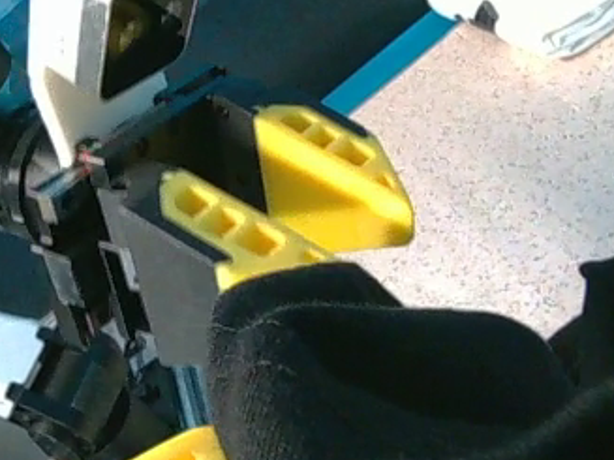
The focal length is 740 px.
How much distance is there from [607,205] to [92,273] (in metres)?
0.400

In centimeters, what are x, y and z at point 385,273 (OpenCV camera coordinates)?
(6.2, 3.4, 60.1)

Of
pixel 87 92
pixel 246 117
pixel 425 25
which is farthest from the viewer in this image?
pixel 425 25

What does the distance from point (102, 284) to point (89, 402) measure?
317 mm

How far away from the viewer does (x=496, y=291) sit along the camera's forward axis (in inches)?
20.82

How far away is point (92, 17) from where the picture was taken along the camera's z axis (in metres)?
0.194

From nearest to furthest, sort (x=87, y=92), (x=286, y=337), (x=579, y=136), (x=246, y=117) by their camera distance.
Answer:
(x=286, y=337) < (x=87, y=92) < (x=246, y=117) < (x=579, y=136)

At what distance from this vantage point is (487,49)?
710mm

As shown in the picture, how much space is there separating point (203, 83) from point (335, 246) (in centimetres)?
7.5

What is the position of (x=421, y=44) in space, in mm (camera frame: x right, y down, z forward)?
(121, -200, 796)

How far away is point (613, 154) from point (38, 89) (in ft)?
1.452

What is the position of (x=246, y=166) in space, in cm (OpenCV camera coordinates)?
(-2.1, -2.2, 25.5)

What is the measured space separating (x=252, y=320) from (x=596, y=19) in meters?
0.605

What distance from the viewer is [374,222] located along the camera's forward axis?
0.235 meters

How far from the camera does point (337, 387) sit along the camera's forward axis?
3.25 inches

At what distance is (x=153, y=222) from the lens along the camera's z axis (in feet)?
0.646

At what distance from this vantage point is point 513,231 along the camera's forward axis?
1.819 ft

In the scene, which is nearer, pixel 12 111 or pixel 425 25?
pixel 12 111

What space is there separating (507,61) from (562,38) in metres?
0.070

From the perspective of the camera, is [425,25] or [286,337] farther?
[425,25]

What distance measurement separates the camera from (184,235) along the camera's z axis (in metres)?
0.195

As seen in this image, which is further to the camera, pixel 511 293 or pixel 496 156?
pixel 496 156

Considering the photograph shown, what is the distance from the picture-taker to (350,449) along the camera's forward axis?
74 mm
